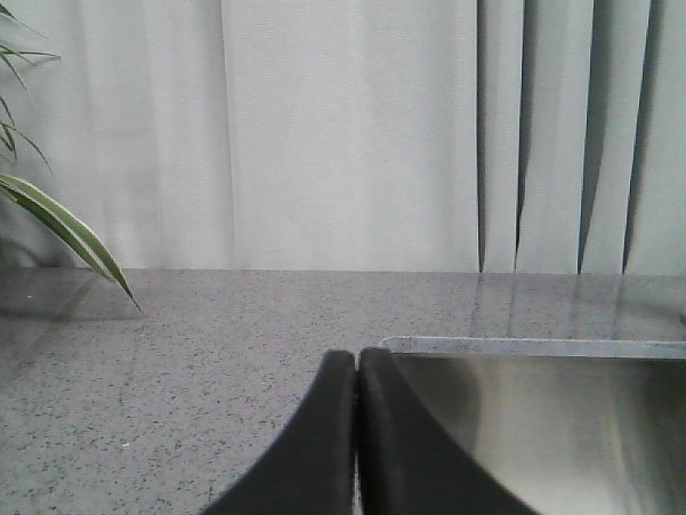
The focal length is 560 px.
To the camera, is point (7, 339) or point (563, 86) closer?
point (7, 339)

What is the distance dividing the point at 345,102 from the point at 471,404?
13.40 inches

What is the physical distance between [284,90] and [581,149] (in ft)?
1.078

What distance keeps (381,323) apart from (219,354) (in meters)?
0.145

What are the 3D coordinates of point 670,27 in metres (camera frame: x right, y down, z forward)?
(0.328, -0.230, 0.569)

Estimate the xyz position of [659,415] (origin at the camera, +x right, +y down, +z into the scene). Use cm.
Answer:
(25.8, 12.8, 47.8)

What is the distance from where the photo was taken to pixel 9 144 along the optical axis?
61.8 centimetres

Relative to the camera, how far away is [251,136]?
2.048 ft

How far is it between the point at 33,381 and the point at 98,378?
4.5cm

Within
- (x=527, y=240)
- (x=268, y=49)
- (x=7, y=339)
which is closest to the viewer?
(x=7, y=339)

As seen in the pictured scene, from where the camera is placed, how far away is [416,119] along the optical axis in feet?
2.028

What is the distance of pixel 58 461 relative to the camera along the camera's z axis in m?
0.313

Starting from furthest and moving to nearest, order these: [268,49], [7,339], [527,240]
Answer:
[527,240] → [268,49] → [7,339]

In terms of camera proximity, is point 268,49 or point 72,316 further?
point 268,49

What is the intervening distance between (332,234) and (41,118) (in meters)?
0.352

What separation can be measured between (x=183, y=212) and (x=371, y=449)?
605 mm

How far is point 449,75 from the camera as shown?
0.602 m

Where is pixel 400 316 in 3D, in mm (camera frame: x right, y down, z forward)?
(51, 54, 513)

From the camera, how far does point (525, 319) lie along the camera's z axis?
51.7 centimetres

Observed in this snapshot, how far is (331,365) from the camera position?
0.106m

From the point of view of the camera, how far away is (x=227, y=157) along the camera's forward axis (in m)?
0.632

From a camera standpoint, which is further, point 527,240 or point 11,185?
point 527,240

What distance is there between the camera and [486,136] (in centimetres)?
62.4
